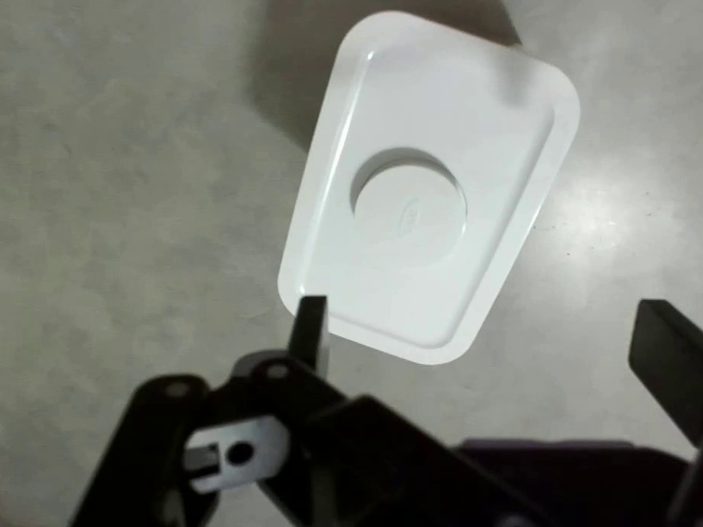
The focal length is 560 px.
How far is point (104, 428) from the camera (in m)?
0.602
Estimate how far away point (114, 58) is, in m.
0.420
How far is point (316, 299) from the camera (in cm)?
15.2
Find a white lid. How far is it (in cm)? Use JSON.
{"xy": [445, 132], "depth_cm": 24.3}
